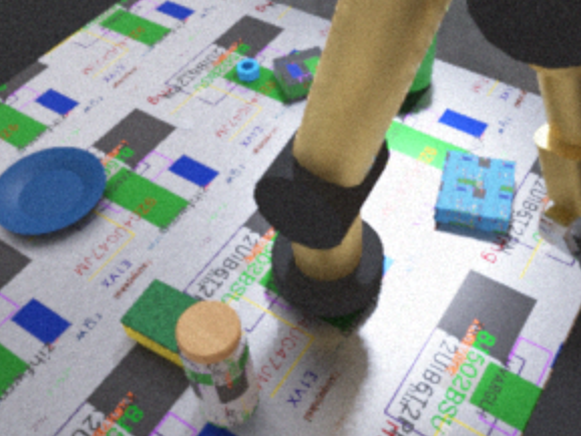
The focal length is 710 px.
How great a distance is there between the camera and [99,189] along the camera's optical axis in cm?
94.6

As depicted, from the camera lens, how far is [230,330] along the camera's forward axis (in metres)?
0.647

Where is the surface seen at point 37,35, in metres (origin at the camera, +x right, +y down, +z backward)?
(-0.894, -0.646, -2.494)

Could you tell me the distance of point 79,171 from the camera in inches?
38.63

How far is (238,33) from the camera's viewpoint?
1161 millimetres

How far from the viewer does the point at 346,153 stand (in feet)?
2.058

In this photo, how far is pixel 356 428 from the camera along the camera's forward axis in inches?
29.16

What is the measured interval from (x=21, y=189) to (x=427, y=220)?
1.776 feet

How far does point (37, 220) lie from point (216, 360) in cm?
41.2

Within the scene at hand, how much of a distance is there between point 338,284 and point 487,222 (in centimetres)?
20.7

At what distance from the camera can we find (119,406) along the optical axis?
30.52 inches

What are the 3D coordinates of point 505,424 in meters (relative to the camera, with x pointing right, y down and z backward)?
(0.217, 0.207, -0.731)

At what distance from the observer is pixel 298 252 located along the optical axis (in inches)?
31.35

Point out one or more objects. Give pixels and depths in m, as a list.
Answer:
- box (475, 191): 0.883 m
- jar (218, 362): 0.647 m
